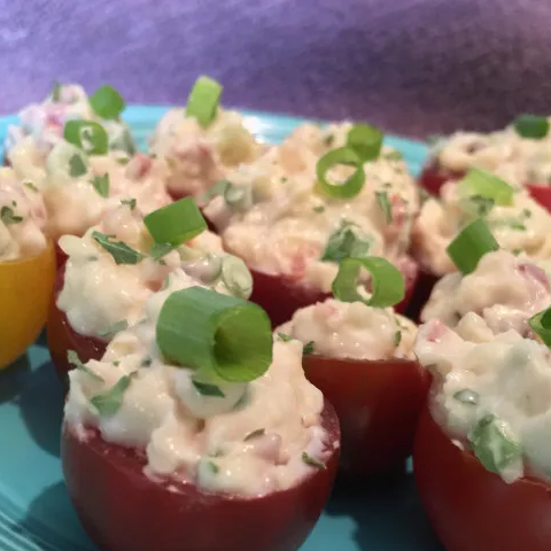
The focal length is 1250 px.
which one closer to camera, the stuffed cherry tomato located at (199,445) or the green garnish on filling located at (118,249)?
The stuffed cherry tomato.
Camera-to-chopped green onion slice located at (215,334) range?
13.8 cm.
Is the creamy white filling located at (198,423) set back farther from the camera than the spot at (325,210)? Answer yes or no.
No.
